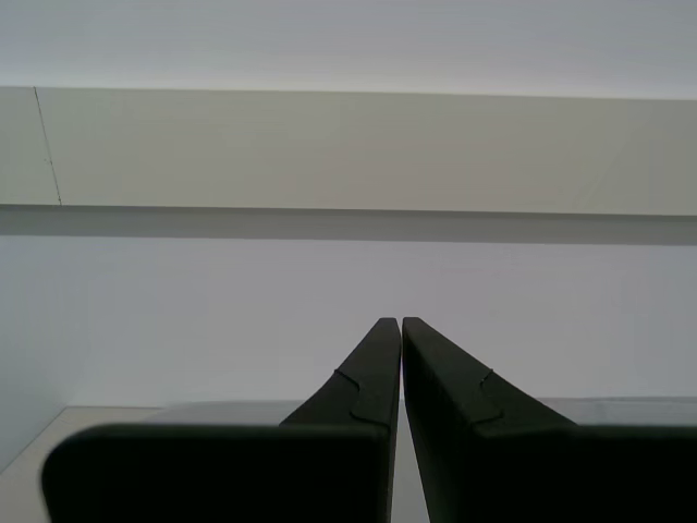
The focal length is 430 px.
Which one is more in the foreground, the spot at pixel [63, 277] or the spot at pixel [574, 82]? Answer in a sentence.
The spot at pixel [63, 277] and the spot at pixel [574, 82] differ in depth, and the closer of them is the spot at pixel [574, 82].
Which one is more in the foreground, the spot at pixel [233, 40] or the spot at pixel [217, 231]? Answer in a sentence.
The spot at pixel [233, 40] and the spot at pixel [217, 231] differ in depth, and the closer of them is the spot at pixel [233, 40].
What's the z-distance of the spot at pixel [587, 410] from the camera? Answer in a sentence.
The estimated depth of the spot at pixel [587, 410] from the camera is 60.7 centimetres.
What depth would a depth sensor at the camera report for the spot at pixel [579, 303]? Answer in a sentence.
From the viewpoint of this photo, the spot at pixel [579, 303] is 58.0 centimetres away.
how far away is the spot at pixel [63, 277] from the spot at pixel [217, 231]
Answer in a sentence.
The distance separating the spot at pixel [217, 231] and the spot at pixel [63, 277] is roughly 21.5 centimetres.
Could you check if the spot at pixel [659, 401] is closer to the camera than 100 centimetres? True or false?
true
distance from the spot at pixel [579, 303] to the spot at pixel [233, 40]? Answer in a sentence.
The direct distance between the spot at pixel [579, 303] and the spot at pixel [233, 40] works out to 53.7 centimetres.
